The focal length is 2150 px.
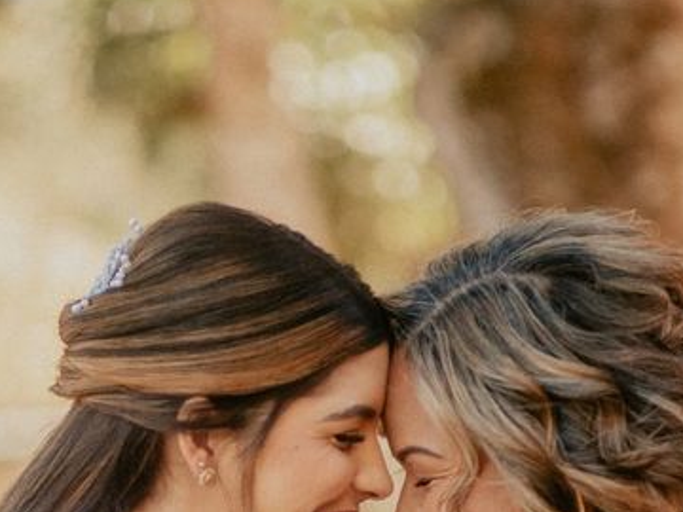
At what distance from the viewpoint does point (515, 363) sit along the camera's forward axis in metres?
2.62

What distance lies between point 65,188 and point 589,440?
2583 centimetres

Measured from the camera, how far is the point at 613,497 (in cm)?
256

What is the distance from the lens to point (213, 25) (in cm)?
946

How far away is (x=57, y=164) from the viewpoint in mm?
27891

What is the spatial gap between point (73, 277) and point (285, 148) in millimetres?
18358

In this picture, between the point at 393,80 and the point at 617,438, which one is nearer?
the point at 617,438

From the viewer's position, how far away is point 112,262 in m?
2.88

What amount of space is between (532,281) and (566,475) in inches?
9.8

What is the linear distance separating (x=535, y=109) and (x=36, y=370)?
18657 mm

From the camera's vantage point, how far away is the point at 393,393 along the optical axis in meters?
2.83

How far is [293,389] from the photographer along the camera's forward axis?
111 inches

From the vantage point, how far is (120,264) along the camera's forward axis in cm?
286

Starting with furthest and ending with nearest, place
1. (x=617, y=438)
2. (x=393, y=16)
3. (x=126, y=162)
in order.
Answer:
1. (x=126, y=162)
2. (x=393, y=16)
3. (x=617, y=438)

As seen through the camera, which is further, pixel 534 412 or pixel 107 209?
pixel 107 209

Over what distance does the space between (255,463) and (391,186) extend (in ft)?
45.1

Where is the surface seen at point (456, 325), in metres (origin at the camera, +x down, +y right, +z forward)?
(0.09, 0.15, 2.72)

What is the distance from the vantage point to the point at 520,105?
6.29 m

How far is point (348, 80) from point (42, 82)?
10963 mm

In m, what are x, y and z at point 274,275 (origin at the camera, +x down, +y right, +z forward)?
(0.03, -0.09, 2.81)

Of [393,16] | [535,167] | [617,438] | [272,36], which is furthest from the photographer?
[393,16]

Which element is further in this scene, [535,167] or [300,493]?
[535,167]

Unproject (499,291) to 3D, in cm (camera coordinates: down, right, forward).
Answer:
(4, 20, 270)
